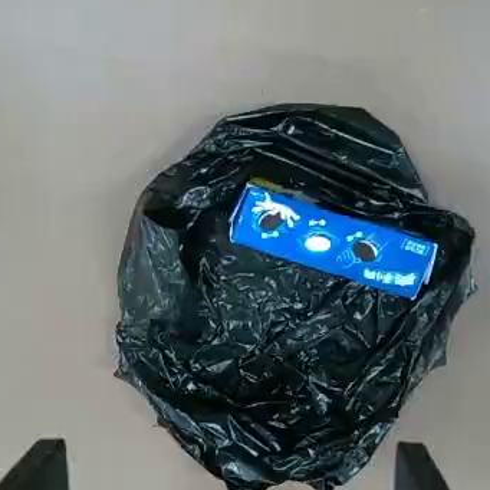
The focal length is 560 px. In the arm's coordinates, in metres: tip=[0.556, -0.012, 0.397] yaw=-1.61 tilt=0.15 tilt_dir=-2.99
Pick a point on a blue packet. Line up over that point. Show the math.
Blue packet: at (272, 222)
Where the gripper would land: (249, 224)
Error right in the image ≈ 0.019 m
Error up in the image ≈ 0.002 m
Image right, in the arm's axes = (cos(yaw), sin(yaw)) = (cos(-1.61), sin(-1.61)) = (-0.039, -0.999)
Image up, in the arm's axes = (-sin(yaw), cos(yaw)) = (0.999, -0.039)
Move = error right * image right + error up * image up = 0.019 * (-0.039, -0.999) + 0.002 * (0.999, -0.039) = (0.001, -0.019) m
Target = tip + move = (0.556, -0.012) + (0.001, -0.019) = (0.557, -0.031) m
Length of the move = sqrt(0.001^2 + (-0.019)^2) = 0.019 m
Lined up already (within 0.02 m)? 0.019 < 0.02, so yes
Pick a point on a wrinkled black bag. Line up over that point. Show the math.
Wrinkled black bag: at (279, 368)
Where the gripper would land: (249, 224)
Error right in the image ≈ 0.027 m
Error up in the image ≈ -0.164 m
Image right, in the arm's axes = (cos(yaw), sin(yaw)) = (cos(-1.61), sin(-1.61)) = (-0.039, -0.999)
Image up, in the arm's axes = (-sin(yaw), cos(yaw)) = (0.999, -0.039)
Move = error right * image right + error up * image up = 0.027 * (-0.039, -0.999) + (-0.164) * (0.999, -0.039) = (-0.165, -0.021) m
Target = tip + move = (0.556, -0.012) + (-0.165, -0.021) = (0.391, -0.033) m
Length of the move = sqrt((-0.165)^2 + (-0.021)^2) = 0.166 m
Lined up already (within 0.02 m)? 0.166 >= 0.02, so no
